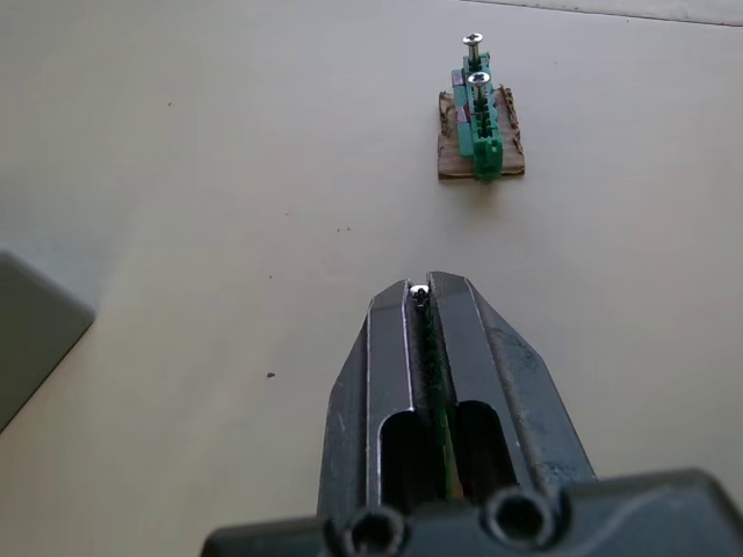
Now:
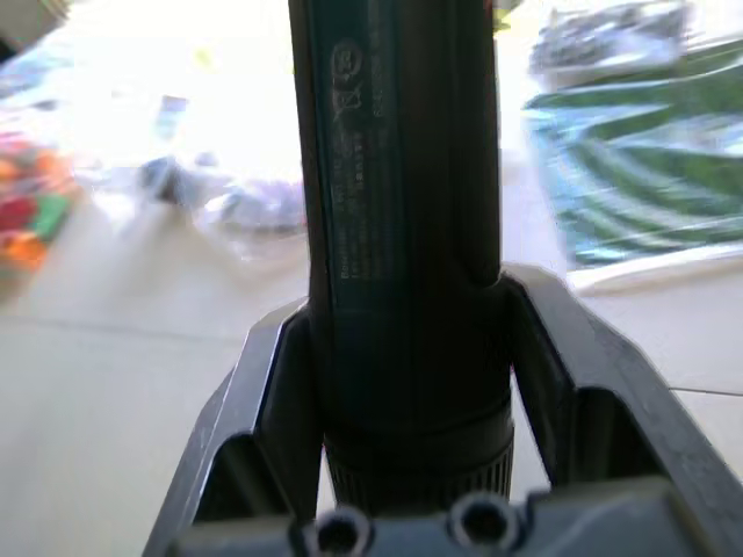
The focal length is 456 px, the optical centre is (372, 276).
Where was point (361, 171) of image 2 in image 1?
moved
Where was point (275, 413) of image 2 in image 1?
on the gripper
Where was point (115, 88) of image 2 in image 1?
out of view
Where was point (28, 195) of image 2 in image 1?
out of view
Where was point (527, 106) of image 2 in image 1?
out of view
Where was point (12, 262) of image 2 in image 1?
out of view
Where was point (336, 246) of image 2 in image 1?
moved
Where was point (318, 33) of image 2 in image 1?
moved
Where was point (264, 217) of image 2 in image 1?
out of view
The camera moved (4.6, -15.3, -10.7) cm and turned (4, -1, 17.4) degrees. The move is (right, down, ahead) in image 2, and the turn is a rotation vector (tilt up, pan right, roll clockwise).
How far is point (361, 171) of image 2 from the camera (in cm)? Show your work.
Same point in image 1: it moved, so can't triangulate
Estimated depth ≈ 6.5 cm
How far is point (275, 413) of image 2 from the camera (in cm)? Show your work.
Same point in image 1: it moves with the camera, so can't triangulate
Estimated depth ≈ 6.3 cm
